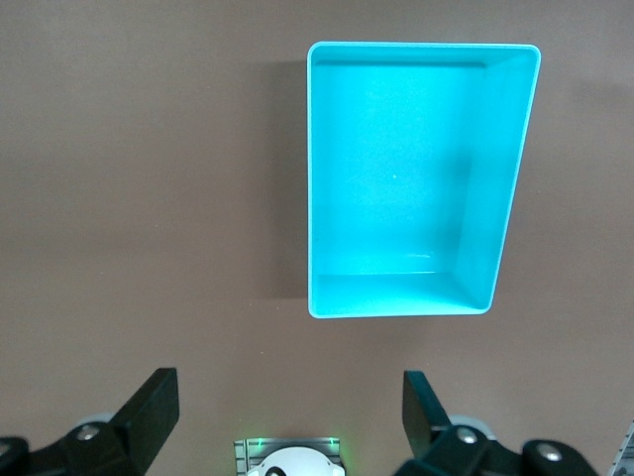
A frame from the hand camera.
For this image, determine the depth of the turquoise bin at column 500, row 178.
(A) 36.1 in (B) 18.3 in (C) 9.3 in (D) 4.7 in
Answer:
(B) 18.3 in
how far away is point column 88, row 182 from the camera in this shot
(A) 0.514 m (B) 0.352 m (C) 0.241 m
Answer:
(A) 0.514 m
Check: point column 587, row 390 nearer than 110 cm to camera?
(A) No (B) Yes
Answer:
(B) Yes
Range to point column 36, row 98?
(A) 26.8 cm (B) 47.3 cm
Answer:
(B) 47.3 cm
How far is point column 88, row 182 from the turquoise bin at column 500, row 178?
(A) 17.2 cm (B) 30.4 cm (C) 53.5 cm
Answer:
(C) 53.5 cm
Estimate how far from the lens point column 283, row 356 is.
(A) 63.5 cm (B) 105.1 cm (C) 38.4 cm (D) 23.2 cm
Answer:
(A) 63.5 cm
